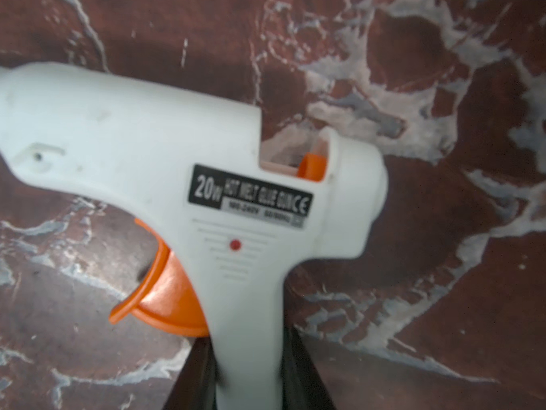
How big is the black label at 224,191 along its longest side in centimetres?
3
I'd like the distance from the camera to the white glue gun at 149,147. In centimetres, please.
6
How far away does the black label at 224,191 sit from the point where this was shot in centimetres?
6
